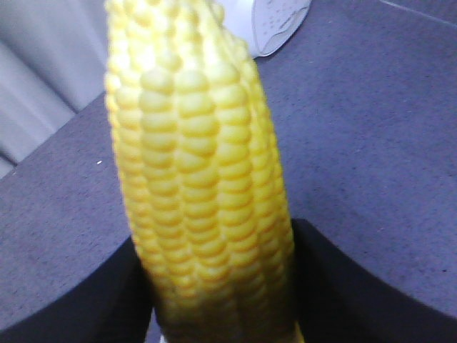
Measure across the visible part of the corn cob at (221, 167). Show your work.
Physical span ≈ 4.1 cm
Opposite edges: (121, 184), (278, 158)
Apparent span = sqrt((278 - 121)^2 + (184 - 158)^2) = 159 px
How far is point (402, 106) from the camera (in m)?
0.489
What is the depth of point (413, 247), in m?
0.403
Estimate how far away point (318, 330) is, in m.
0.089
